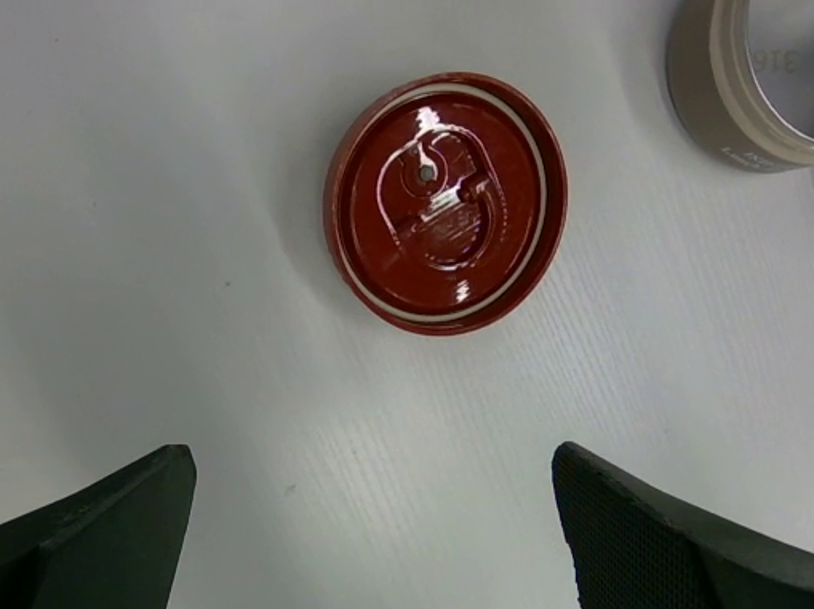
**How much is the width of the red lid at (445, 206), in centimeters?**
Roughly 11.6 centimeters.

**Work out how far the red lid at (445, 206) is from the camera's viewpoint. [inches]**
That's 11.6 inches.

